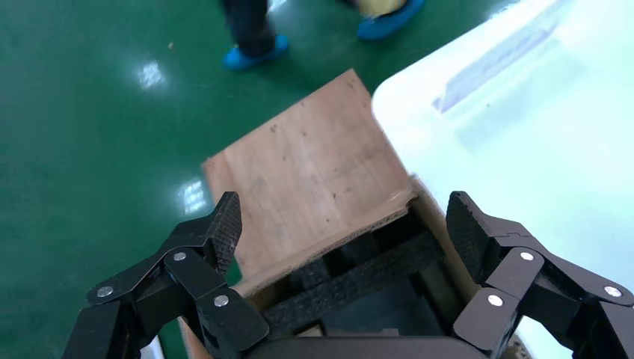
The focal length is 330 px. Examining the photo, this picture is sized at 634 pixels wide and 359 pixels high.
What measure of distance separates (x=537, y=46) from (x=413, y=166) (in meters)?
0.24

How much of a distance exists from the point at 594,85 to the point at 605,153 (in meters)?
0.09

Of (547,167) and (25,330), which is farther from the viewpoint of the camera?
(25,330)

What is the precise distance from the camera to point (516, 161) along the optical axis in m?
0.45

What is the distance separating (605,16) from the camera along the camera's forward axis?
439 millimetres

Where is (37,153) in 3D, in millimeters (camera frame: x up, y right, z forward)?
(65, -608, 700)

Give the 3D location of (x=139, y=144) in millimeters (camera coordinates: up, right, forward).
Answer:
(77, -354, 642)

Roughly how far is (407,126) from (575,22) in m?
0.26

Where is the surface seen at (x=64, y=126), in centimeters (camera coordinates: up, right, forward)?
(12.3, -54.3, 69.0)

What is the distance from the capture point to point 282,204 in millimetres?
563

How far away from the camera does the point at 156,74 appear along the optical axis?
655 millimetres

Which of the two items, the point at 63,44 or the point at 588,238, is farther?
the point at 63,44

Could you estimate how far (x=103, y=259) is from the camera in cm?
63.5

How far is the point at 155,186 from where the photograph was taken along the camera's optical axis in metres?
0.62

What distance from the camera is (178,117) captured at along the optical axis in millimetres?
630

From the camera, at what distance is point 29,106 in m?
0.72

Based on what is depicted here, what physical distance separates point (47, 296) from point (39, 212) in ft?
0.58

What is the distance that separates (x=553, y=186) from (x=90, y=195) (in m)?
0.81

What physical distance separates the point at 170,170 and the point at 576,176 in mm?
658

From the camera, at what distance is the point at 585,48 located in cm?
44.2
